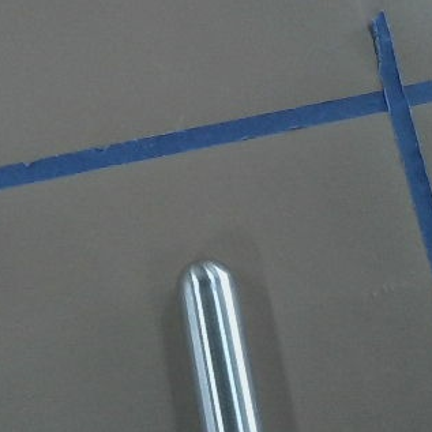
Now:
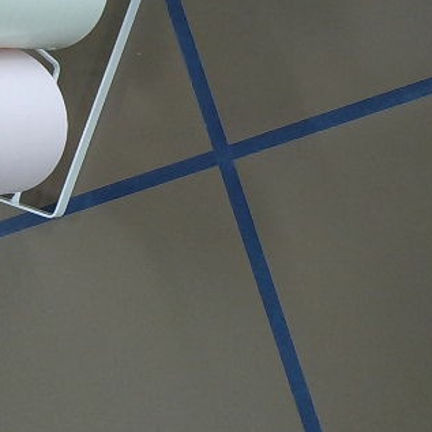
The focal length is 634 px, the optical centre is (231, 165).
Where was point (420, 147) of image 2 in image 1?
out of view
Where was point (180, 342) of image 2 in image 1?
out of view
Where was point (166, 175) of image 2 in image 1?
out of view
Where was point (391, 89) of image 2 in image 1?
out of view
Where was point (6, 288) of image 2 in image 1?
out of view
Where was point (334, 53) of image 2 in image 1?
out of view
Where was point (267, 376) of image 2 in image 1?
out of view
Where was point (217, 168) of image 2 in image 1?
out of view
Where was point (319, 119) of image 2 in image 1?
out of view
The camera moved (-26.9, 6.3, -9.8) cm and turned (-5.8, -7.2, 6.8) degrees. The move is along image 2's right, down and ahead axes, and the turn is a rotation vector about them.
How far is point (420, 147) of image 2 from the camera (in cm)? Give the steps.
Match in image 1: out of view, so can't triangulate
Depth: about 38.7 cm
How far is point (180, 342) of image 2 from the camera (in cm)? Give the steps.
Match in image 1: out of view, so can't triangulate
Depth: about 39.3 cm
